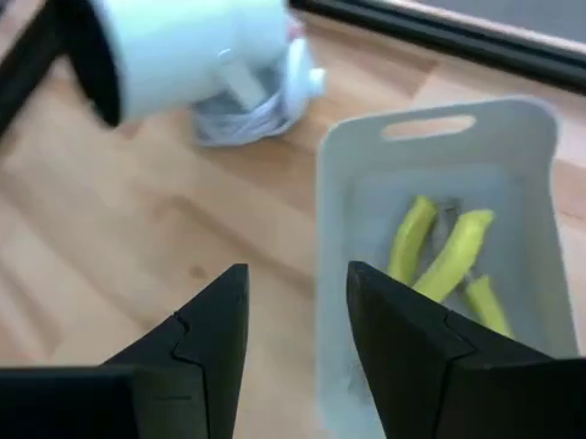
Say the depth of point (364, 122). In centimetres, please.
About 26.7 centimetres from the camera.

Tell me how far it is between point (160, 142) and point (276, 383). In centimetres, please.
Best guess: 26.9 centimetres.

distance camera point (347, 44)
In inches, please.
Its depth is about 15.1 inches.

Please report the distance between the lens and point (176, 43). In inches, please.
Its depth is about 9.7 inches.

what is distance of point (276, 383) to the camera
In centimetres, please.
31.2 centimetres.

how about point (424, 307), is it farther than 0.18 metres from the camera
no

